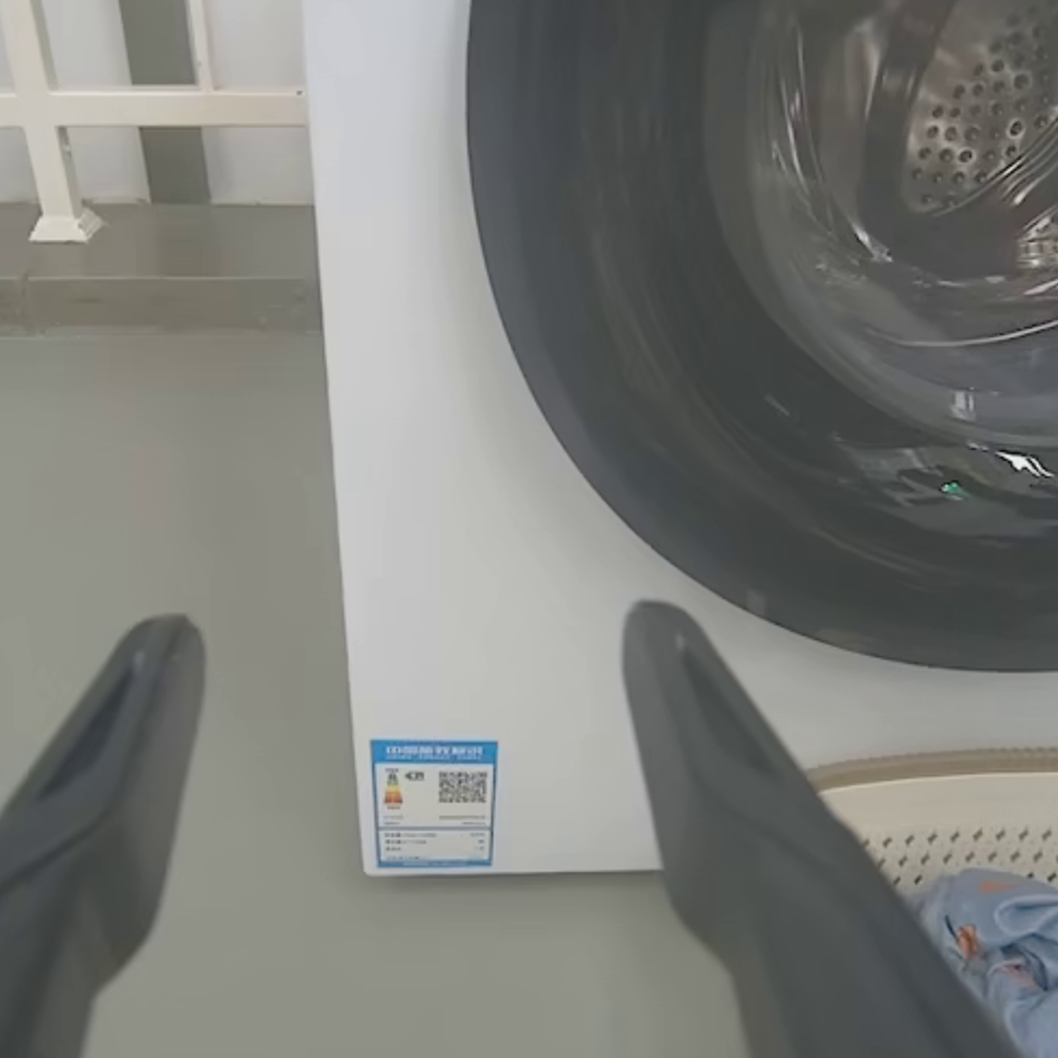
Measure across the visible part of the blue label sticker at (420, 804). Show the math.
Physical size ≈ 6.3 cm
Endpoints: (371, 804), (496, 804)
Apparent size = 496 - 371 = 125 px
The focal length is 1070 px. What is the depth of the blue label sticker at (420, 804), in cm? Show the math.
Distance from the camera = focal length × physical size / apparent size = 1070 × 6.3 / 125 = 53.9 cm
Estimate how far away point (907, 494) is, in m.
0.42
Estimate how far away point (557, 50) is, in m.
0.33
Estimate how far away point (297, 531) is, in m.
0.85
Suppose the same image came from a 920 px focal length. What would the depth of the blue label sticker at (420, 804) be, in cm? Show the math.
Distance from the camera = focal length × physical size / apparent size = 920 × 6.3 / 125 = 46.4 cm
